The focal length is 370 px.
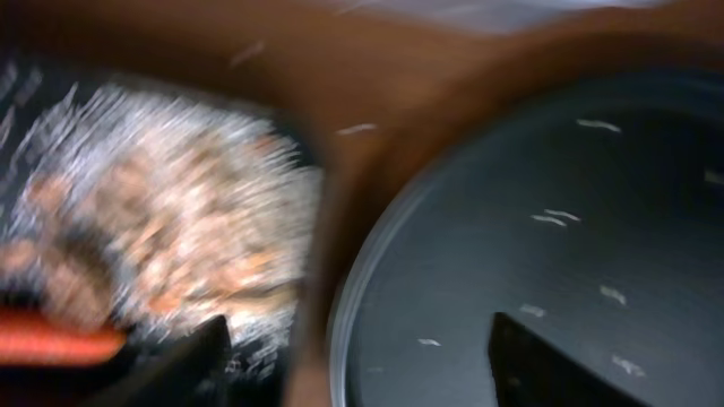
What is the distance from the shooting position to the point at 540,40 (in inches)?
8.21

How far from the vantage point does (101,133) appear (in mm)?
205

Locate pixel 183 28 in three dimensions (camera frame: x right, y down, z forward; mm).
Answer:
(-98, -96, 199)

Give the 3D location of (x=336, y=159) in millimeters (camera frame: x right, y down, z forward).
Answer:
(-15, -26, 216)

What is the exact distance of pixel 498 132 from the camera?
0.213 meters

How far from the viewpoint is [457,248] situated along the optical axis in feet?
0.744

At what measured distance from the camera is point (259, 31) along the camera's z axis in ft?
0.659

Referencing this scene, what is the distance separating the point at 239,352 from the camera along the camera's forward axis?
237 mm

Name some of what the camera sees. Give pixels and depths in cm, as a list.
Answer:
- orange carrot (51, 340): 21.3 cm
- round black tray (543, 215): 22.5 cm

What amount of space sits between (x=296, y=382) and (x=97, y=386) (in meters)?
0.124

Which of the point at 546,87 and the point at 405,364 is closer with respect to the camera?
the point at 546,87

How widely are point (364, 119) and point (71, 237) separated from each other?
185mm

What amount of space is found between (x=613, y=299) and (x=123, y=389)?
0.897ft

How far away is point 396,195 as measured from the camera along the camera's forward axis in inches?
8.74

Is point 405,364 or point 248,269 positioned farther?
point 405,364

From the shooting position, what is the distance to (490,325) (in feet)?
0.782

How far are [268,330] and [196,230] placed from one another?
0.260 ft
